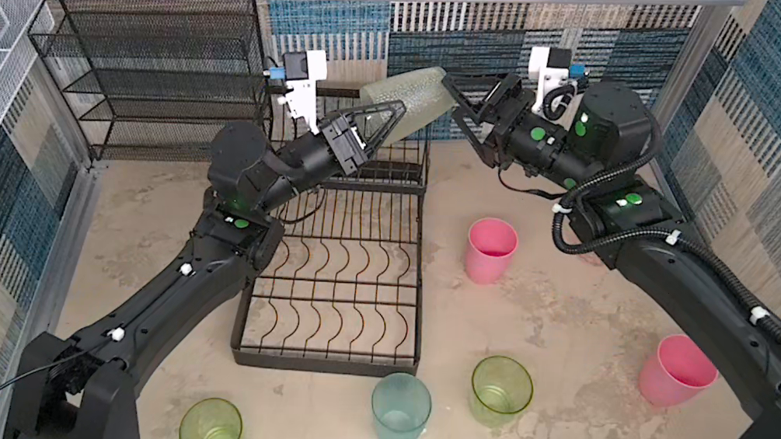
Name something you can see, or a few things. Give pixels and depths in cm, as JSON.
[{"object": "green cup", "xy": [502, 386], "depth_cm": 89.7}, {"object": "teal frosted cup", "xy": [402, 407], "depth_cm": 86.2}, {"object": "black mesh shelf rack", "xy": [152, 71], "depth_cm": 112.8}, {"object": "opaque pink cup", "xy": [489, 252], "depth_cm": 94.3}]
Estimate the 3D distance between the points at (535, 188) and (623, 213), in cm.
11.4
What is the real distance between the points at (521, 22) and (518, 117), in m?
0.494
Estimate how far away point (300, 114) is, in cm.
65.8
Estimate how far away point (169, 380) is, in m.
0.924
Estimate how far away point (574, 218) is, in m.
0.607
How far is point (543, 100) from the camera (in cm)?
66.8
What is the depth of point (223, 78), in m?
1.144
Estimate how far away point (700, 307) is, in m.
0.507
